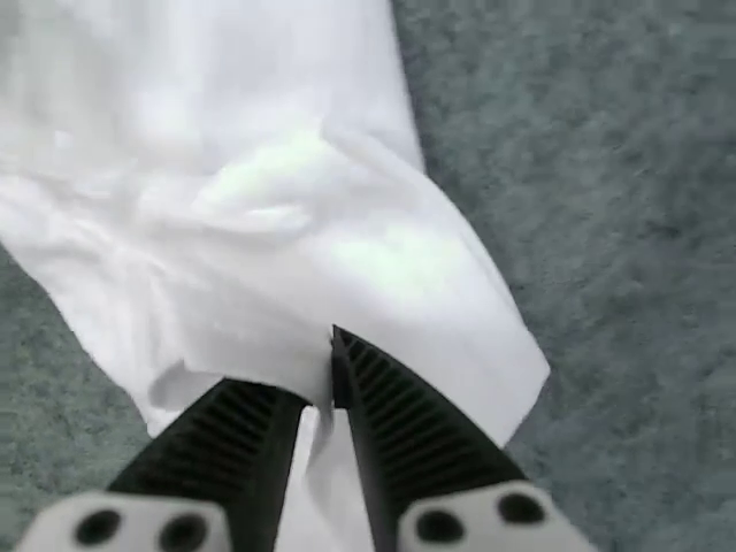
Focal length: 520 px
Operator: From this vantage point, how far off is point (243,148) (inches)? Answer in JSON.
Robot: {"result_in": 5.1}
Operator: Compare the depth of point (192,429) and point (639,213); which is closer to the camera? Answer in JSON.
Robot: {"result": "point (192,429)"}
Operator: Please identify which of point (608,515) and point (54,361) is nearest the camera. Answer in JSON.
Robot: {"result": "point (54,361)"}
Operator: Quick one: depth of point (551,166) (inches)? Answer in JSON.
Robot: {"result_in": 5.5}
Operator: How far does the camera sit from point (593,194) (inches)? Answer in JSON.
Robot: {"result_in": 5.7}
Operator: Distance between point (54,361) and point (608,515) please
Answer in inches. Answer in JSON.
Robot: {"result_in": 7.6}
